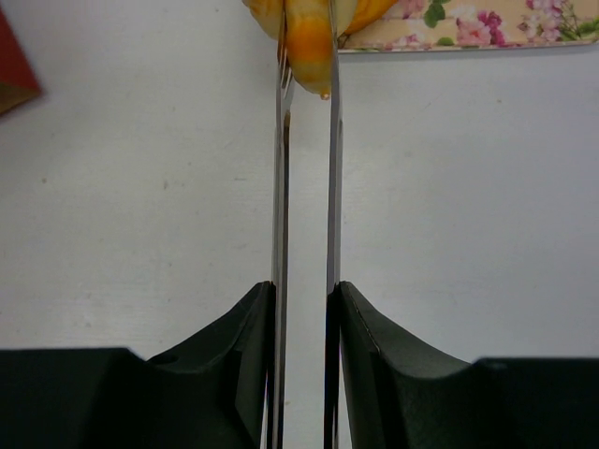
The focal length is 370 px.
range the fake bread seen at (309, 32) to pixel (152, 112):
6.9 inches
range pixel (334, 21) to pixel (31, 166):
10.7 inches
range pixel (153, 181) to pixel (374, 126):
7.8 inches
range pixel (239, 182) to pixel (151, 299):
4.9 inches
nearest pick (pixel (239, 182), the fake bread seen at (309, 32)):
the fake bread seen at (309, 32)
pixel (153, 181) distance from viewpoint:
12.2 inches
